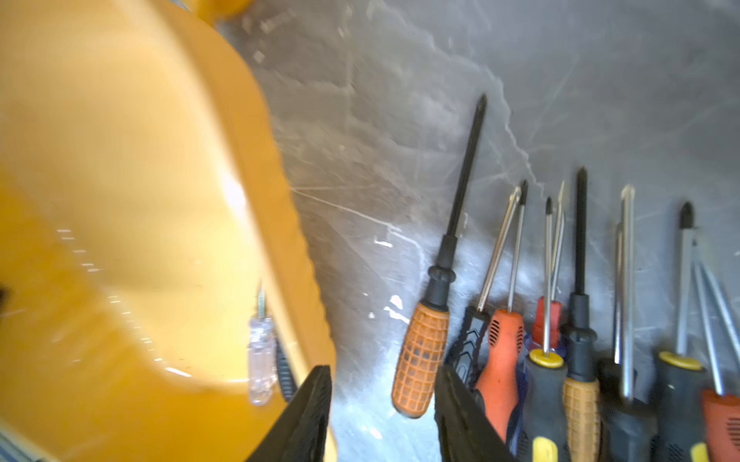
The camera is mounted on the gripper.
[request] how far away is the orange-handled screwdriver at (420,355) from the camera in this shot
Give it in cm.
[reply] 15.4 centimetres.
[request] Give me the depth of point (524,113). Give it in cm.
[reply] Its depth is about 15.1 centimetres.
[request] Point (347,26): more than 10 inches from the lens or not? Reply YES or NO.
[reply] NO.
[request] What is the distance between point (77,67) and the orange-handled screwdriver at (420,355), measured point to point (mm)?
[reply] About 222 millimetres, straight-line.
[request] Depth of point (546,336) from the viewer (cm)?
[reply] The depth is 13.6 centimetres.
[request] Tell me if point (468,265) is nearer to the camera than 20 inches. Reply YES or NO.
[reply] YES.
